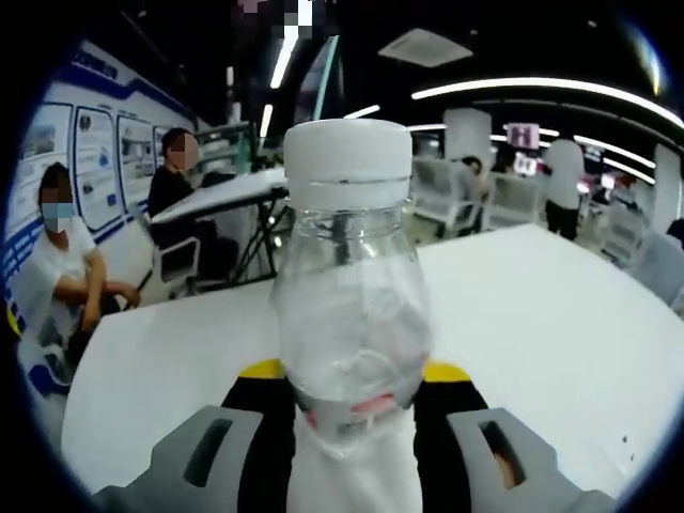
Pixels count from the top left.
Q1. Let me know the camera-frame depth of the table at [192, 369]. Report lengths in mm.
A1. It's 176 mm away.

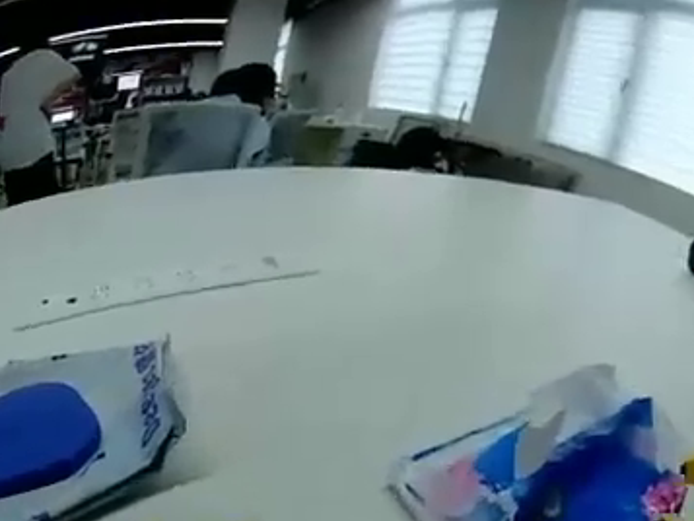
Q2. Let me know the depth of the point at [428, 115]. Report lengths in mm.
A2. It's 3521 mm away.

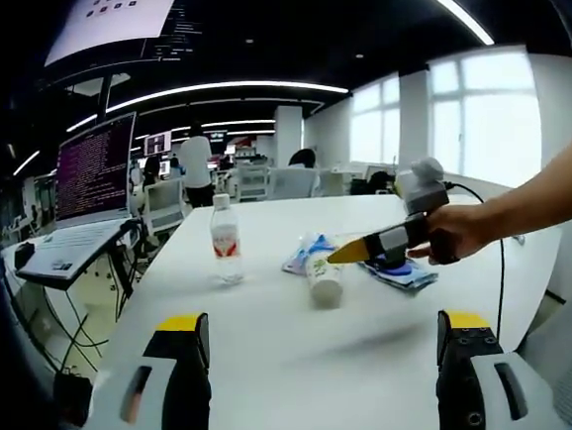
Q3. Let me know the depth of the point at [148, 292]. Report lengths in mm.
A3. It's 359 mm away.

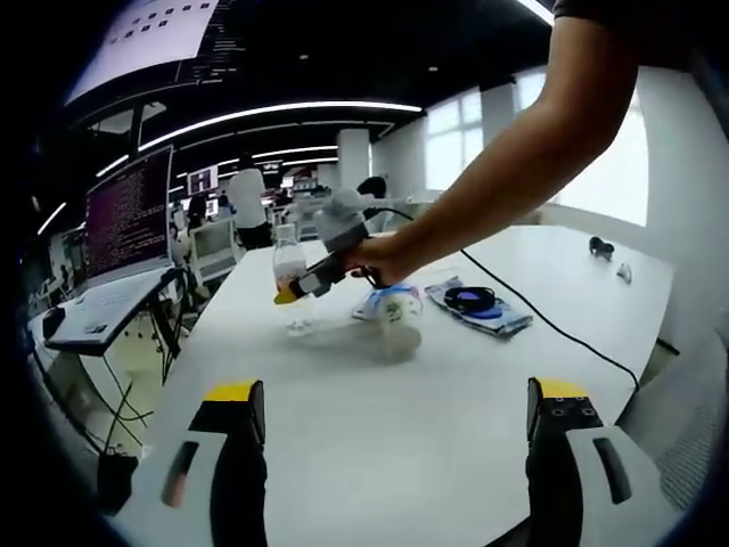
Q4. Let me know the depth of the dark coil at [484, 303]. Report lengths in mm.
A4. It's 441 mm away.

